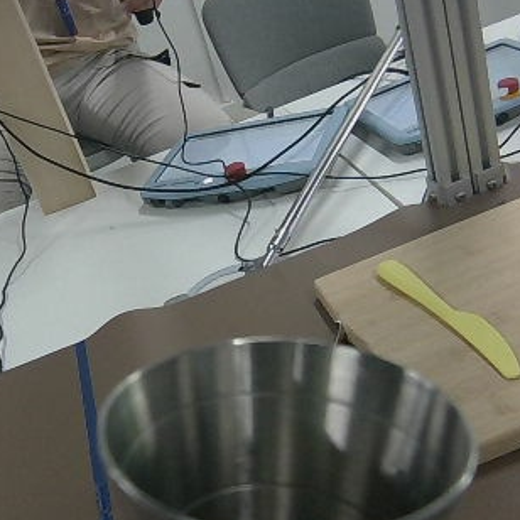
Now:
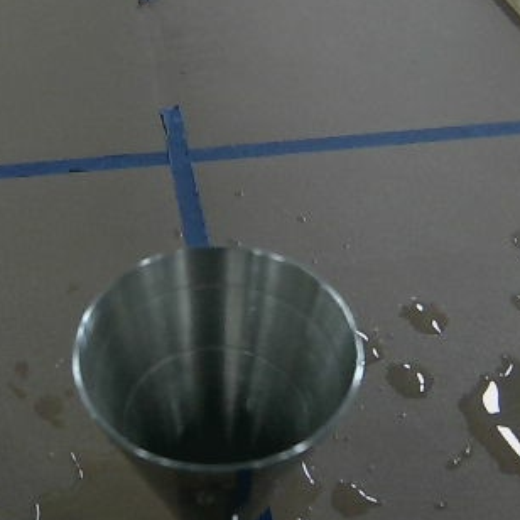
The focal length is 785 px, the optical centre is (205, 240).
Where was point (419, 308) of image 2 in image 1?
out of view
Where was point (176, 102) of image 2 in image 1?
out of view
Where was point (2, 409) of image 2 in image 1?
out of view
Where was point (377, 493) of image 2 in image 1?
out of view
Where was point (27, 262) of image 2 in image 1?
out of view
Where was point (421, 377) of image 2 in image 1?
out of view
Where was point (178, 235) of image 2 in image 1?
out of view
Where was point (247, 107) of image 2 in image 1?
out of view
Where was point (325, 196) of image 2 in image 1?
out of view
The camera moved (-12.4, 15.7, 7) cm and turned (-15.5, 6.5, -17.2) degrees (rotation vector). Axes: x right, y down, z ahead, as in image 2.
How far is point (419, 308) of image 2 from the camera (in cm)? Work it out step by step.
Match in image 1: out of view, so can't triangulate
Depth by eye ≈ 29.3 cm
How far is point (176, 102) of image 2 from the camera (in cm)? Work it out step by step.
Match in image 1: out of view, so can't triangulate
Depth by eye ≈ 39.0 cm
